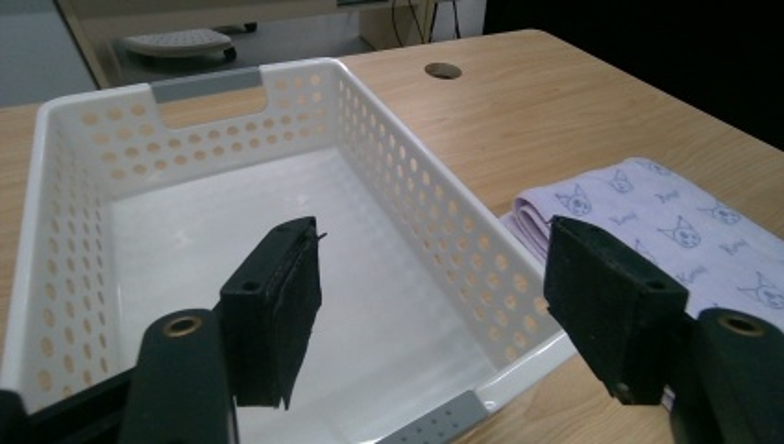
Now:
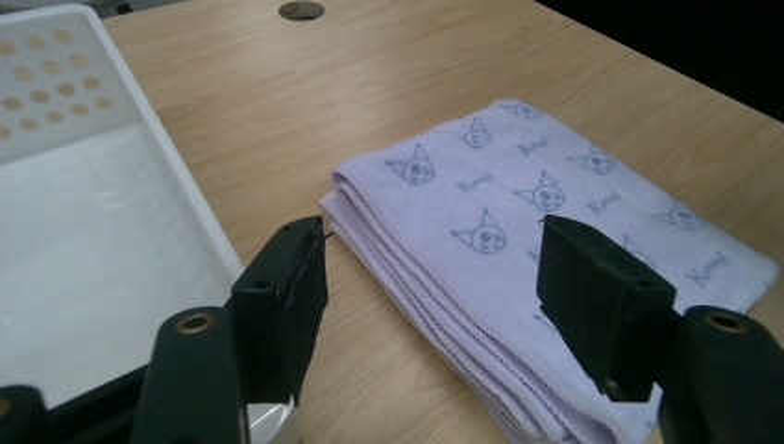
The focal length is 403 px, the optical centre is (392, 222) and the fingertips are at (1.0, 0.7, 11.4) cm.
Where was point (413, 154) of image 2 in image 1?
[574, 191]
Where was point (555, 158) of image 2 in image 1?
[687, 207]
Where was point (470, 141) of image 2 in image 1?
[617, 187]
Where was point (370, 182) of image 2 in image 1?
[547, 208]
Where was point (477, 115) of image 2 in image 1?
[618, 167]
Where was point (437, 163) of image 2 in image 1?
[592, 201]
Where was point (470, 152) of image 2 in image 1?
[617, 195]
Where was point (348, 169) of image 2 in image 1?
[530, 196]
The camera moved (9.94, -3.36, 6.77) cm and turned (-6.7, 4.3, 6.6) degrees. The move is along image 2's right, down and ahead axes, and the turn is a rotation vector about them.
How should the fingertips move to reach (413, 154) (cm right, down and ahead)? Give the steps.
Match in image 1: (574, 191)
Lens distortion: small
Corrected for the turn = (574, 191) rotated by (6.7, -4.3, -6.6) degrees = (534, 126)
Parallax in x = 534 - 413 = 121 px
Pixels from centre = 534 - 392 = 142 px
Depth = (focal length × move right - pixels from centre × move ahead) / parallax = (403 × 9.94 - 142 × 6.77) / 121 = (4005.82 - 961.34) / 121 = 3044.48 / 121 = 25.2 cm
Right of the camera = (x - centre x) × depth / focal length = (413 - 392) × 25.2 / 403 = 1.3 cm
Down from the camera = (y - centre y) × depth / focal length = (154 - 222) × 25.2 / 403 = -4.3 cm
From the fingertips = (right, down, depth) - fingertips = (1.3, -4.3, 25.2) - (1.0, 0.7, 11.4) = (0.3, -5.0, 13.8) cm
Between the fingers? no
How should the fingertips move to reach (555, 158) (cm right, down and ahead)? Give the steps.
Match in image 1: (687, 207)
Lens distortion: small
Corrected for the turn = (687, 207) rotated by (6.7, -4.3, -6.6) degrees = (641, 130)
Parallax in x = 641 - 555 = 86 px
Pixels from centre = 641 - 392 = 249 px
Depth = (focal length × move right - pixels from centre × move ahead) / parallax = (403 × 9.94 - 249 × 6.77) / 86 = (4005.82 - 1685.73) / 86 = 2320.09 / 86 = 27.0 cm
Right of the camera = (x - centre x) × depth / focal length = (555 - 392) × 27.0 / 403 = 10.9 cm
Down from the camera = (y - centre y) × depth / focal length = (158 - 222) × 27.0 / 403 = -4.3 cm
From the fingertips = (right, down, depth) - fingertips = (10.9, -4.3, 27.0) - (1.0, 0.7, 11.4) = (9.9, -5.0, 15.6) cm
Between the fingers? no
